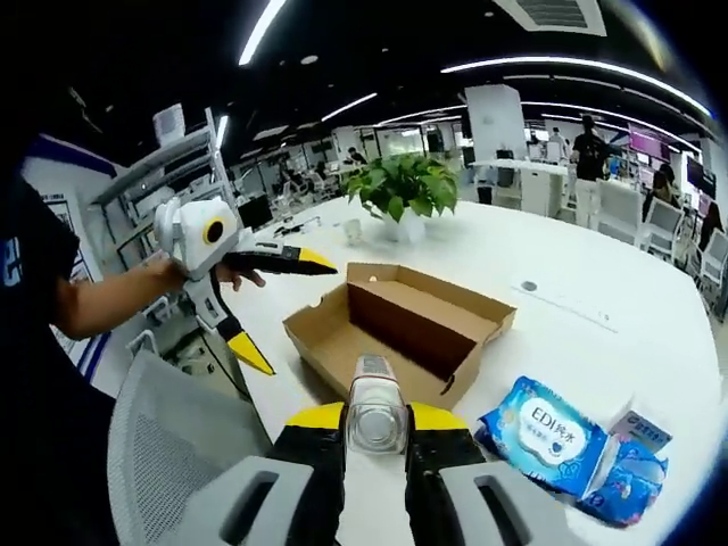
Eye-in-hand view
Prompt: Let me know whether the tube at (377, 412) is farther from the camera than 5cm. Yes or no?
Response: yes

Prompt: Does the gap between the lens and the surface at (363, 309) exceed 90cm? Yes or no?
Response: no

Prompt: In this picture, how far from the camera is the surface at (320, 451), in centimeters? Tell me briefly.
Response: Estimated at 6.3cm.

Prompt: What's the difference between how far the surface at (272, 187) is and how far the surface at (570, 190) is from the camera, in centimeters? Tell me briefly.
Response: Around 333.1cm, I think.

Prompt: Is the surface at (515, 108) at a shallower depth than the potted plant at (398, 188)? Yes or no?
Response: no

